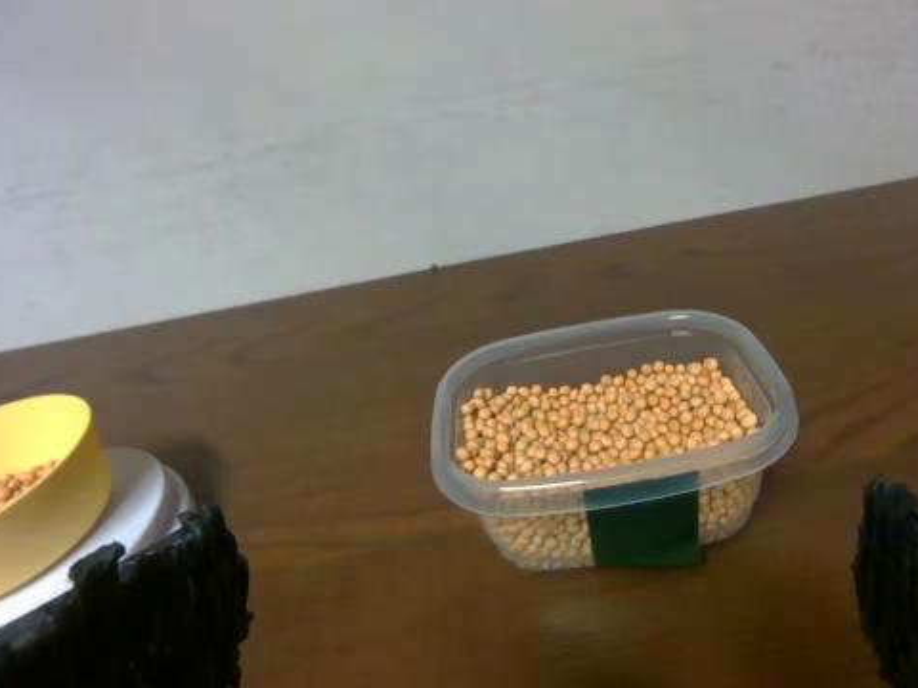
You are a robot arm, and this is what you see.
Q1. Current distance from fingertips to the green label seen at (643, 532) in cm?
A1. 18.2 centimetres

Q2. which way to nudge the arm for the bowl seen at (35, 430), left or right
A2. left

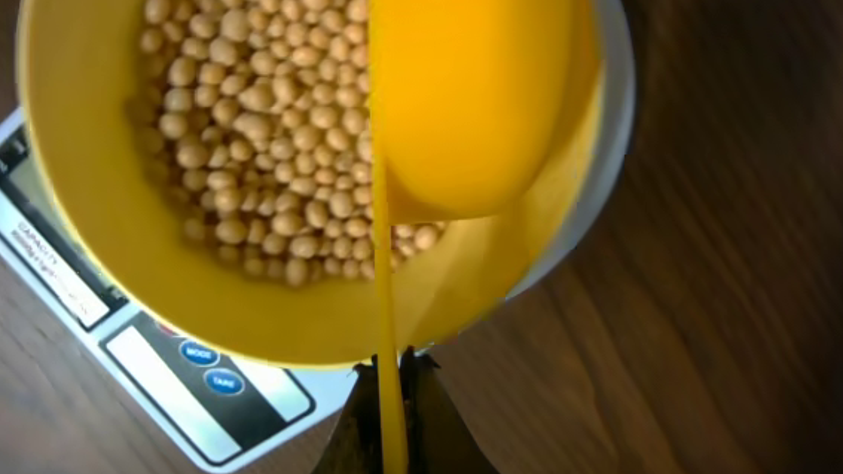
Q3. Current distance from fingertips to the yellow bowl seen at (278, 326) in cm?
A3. 6.0 centimetres

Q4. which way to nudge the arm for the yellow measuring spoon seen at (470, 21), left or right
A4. right

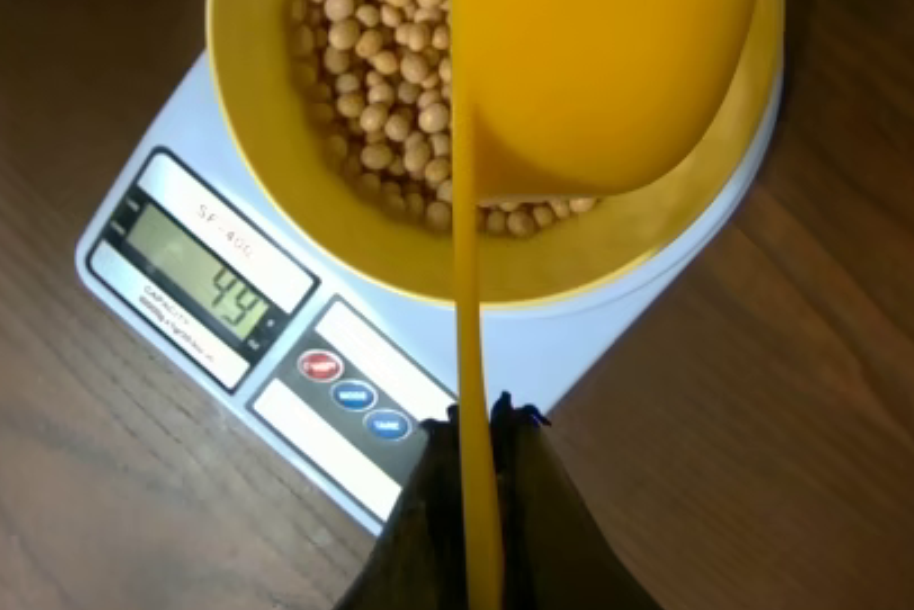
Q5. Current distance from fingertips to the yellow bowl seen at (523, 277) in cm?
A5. 7.7 centimetres

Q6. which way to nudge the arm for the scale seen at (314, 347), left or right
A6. left

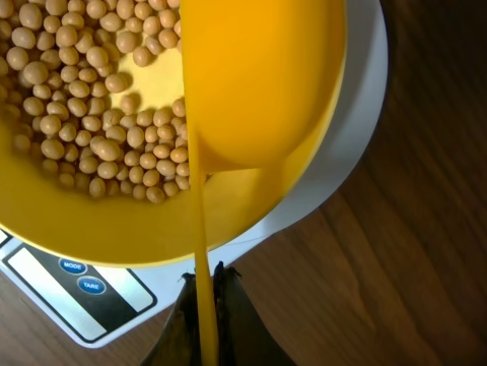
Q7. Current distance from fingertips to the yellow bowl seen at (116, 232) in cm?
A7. 5.2 centimetres

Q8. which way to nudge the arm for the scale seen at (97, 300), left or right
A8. left

